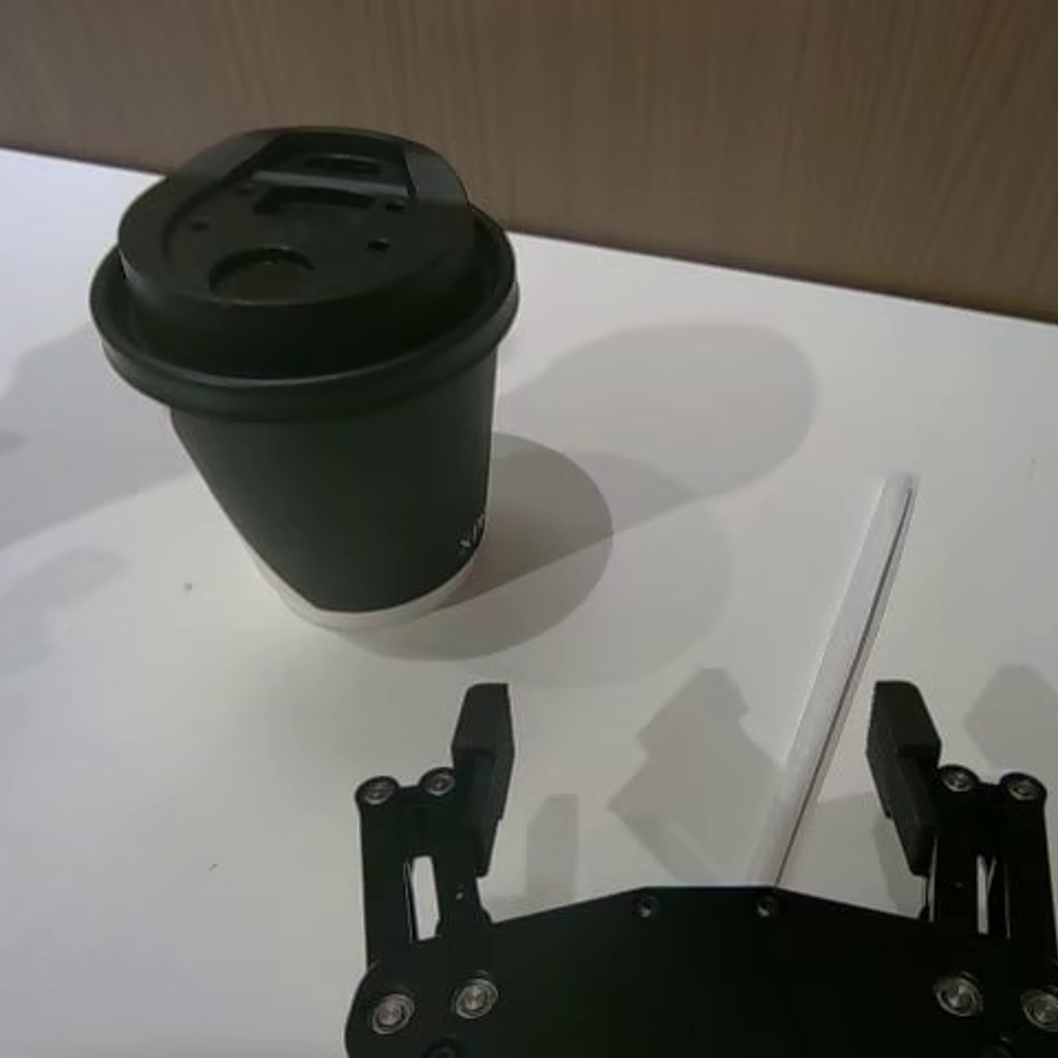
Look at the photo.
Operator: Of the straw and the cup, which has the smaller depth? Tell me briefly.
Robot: I'd say the cup.
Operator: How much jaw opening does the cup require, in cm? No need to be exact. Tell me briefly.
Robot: About 9 cm.
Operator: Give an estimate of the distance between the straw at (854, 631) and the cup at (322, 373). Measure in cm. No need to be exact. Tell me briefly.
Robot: They're about 16 cm apart.
